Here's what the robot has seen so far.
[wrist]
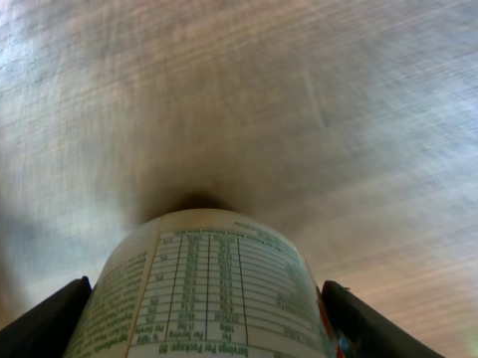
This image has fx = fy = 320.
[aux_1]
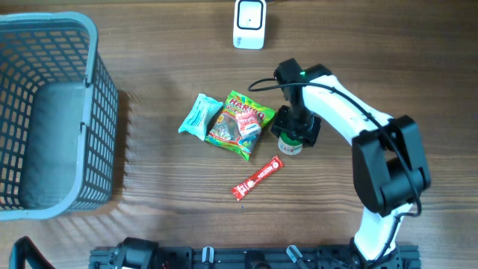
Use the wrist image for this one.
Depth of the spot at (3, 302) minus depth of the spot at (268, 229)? It's 3.6 cm deeper.
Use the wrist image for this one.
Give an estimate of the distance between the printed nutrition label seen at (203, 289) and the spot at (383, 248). About 9.5 cm apart.
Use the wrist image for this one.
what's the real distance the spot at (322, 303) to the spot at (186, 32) Close to 8.0 cm.
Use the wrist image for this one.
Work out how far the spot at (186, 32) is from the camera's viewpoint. Estimated at 8.1 cm.
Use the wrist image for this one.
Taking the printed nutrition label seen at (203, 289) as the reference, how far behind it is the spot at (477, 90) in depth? It's 3.5 cm deeper.
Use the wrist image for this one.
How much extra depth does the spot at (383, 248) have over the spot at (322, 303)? Roughly 4.4 cm farther from the camera.
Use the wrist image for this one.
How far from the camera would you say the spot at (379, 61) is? Depth: 9.2 cm.
